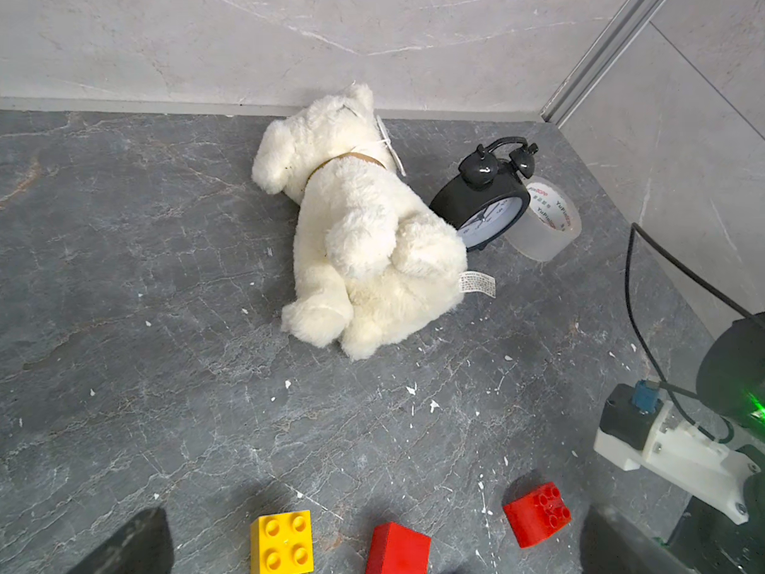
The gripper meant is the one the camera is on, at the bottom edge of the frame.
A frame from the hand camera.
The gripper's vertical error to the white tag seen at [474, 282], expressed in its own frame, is 6 centimeters down.
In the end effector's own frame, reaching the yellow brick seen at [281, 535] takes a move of 6 centimeters left, 15 centimeters down and 10 centimeters forward.
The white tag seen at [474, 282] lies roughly 28 centimeters from the fingertips.
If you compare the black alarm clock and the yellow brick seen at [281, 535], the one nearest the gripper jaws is the yellow brick.
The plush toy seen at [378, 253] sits 21 centimeters from the gripper's fingertips.
